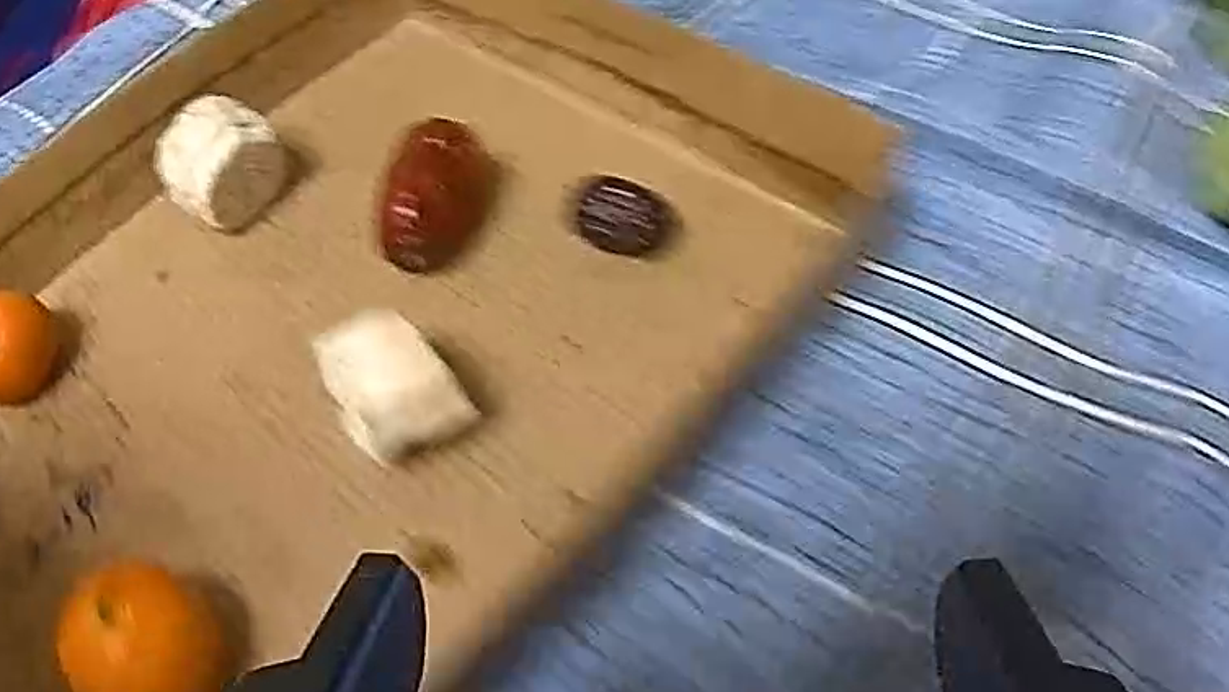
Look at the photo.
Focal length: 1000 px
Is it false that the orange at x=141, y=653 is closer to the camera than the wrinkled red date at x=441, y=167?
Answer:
No.
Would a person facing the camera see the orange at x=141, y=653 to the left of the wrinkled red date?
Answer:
No.
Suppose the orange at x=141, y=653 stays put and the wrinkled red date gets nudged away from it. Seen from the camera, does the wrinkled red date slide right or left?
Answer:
Right.
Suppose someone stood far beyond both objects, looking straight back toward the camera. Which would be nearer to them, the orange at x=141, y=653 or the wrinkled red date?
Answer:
The wrinkled red date.
